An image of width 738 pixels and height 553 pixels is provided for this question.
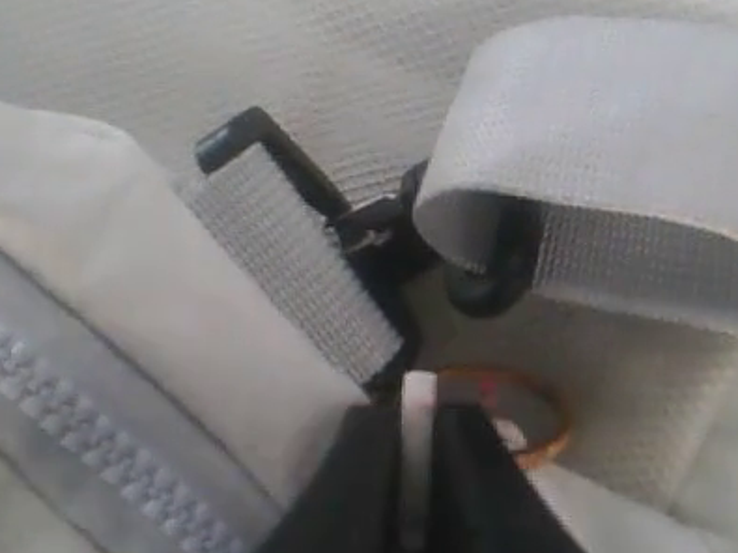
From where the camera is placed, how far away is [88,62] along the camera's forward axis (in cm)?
18.3

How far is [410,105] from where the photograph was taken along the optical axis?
0.17 meters

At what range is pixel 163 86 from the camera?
180 millimetres

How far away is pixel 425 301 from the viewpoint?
0.540ft

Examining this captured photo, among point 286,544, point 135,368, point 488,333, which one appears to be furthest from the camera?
point 488,333

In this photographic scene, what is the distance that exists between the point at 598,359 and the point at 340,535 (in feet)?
0.28

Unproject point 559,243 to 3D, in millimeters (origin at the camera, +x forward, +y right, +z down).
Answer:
(152, 32, -5)

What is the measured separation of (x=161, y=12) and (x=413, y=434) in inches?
4.30

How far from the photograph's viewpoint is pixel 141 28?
180 millimetres

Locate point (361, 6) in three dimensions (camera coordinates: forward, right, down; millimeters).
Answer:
(171, -1, -51)

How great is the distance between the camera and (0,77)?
18.8 cm

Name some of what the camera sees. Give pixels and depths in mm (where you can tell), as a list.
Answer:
- zipper teeth (17,382): 111 mm
- grey webbing strap (707,169)
- orange ring (544,417)
- black clip (370,232): 159 mm

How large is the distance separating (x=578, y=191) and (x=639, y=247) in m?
0.03

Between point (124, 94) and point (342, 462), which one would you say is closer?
point (342, 462)

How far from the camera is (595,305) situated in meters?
0.16

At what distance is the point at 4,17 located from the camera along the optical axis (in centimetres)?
18.6

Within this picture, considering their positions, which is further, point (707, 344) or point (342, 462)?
point (707, 344)
